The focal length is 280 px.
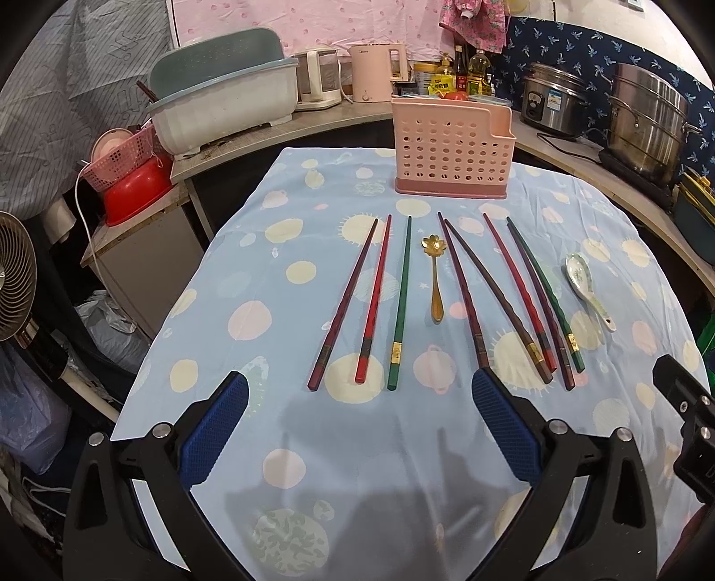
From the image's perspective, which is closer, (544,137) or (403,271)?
(403,271)

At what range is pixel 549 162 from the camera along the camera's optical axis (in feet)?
1.651

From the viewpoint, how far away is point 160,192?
22.57 inches

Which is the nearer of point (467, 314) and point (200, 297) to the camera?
point (467, 314)

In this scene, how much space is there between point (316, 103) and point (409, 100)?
512mm

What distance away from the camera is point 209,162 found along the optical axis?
18.86 inches

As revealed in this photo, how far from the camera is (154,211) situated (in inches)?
20.60

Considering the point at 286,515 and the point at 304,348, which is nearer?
the point at 286,515

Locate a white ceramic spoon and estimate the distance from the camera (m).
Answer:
[588, 288], 0.237 m

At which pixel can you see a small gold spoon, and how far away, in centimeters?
[435,277], 27.7 centimeters

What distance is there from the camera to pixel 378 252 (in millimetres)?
311

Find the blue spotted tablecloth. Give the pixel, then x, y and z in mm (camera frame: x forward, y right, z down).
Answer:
[268,340], at (235, -80, 45)

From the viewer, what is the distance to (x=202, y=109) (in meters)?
0.466

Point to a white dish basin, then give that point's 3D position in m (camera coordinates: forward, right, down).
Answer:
[224,107], at (0.496, -0.322, -0.438)

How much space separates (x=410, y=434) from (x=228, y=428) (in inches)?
5.10

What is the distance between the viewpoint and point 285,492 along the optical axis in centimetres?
14.2

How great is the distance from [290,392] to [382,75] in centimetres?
96.7

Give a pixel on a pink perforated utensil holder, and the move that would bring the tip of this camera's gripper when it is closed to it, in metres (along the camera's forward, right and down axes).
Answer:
[452,148], offset (0.209, 0.134, -0.237)

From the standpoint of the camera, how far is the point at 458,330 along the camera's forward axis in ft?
0.752

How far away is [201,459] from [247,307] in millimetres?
212

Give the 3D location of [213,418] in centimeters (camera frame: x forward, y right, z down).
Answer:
(7.7, -4.9, 4.4)

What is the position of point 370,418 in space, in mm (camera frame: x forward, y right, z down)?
(182, 9, 91)

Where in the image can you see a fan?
[16,277]
